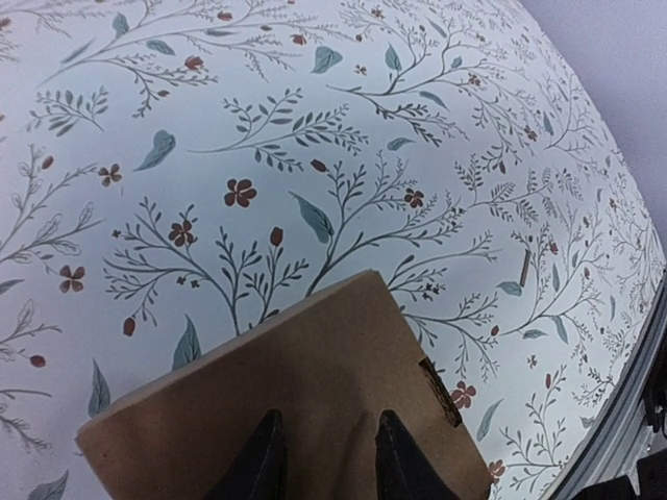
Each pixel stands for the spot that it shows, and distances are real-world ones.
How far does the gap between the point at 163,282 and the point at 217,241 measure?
3.3 centimetres

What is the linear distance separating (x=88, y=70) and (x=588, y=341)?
422 mm

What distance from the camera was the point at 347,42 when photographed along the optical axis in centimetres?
23.9

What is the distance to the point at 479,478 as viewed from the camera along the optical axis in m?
0.11

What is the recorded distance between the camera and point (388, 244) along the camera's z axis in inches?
7.76

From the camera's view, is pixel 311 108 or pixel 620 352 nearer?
pixel 311 108

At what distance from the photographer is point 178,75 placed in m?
0.18

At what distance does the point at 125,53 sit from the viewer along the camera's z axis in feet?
0.57

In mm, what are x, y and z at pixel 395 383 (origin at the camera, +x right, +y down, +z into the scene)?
(21, 44, 106)

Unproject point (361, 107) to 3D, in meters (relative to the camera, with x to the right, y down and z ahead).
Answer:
(0.020, -0.090, 0.221)

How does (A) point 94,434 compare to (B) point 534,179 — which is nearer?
(A) point 94,434

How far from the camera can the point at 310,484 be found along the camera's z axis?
9.2 centimetres

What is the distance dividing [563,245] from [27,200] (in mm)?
378

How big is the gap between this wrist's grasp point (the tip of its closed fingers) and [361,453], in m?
0.02

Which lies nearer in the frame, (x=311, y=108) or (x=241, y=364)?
(x=241, y=364)

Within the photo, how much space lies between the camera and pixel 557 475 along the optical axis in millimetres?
195

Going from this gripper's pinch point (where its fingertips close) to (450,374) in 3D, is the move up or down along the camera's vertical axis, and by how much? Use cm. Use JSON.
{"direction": "down", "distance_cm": 2.2}

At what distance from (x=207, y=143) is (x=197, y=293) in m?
0.08

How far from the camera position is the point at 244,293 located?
161mm

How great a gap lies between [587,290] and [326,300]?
0.925 ft

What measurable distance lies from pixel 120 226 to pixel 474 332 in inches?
8.08

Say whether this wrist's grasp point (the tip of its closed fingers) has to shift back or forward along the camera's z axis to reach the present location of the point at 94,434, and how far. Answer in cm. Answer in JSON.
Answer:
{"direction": "back", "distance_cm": 1.8}

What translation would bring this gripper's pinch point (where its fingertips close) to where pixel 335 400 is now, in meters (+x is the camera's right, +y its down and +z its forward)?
(0.001, -0.006, 0.007)

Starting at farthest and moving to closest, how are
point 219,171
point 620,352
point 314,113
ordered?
point 620,352 > point 314,113 > point 219,171

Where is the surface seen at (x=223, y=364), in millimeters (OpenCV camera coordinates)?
(-30, 34, 93)

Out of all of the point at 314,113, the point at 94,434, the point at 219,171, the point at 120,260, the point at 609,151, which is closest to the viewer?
the point at 94,434

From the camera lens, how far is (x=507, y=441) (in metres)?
0.19
